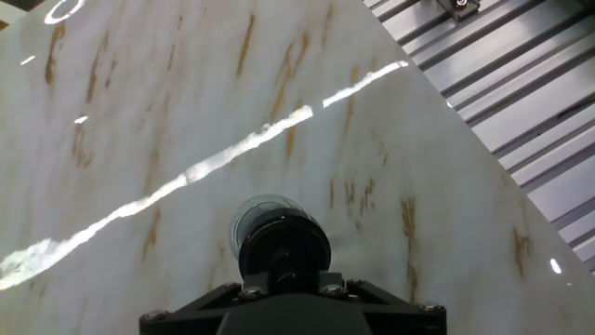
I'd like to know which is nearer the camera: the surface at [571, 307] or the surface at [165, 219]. The surface at [571, 307].
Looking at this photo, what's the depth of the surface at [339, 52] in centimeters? Approximately 47.3cm.
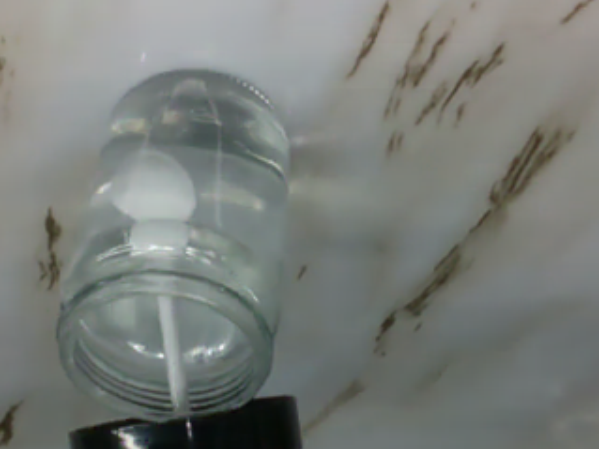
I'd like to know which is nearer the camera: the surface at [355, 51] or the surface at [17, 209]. The surface at [355, 51].
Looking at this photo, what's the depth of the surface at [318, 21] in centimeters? Approximately 27.2cm.
